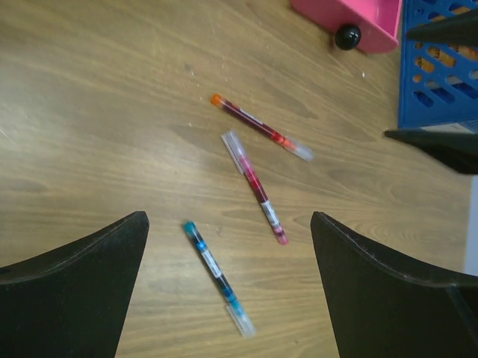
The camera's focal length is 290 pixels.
The lateral offset of the red pen near (x=289, y=143) from the gripper fingertips is 61 millimetres right.
The Euclidean distance from the gripper fingertips to the blue pen near (x=234, y=307) is 176 millimetres.
The distance between the lens and the red pen near (x=289, y=143) is 327 millimetres.
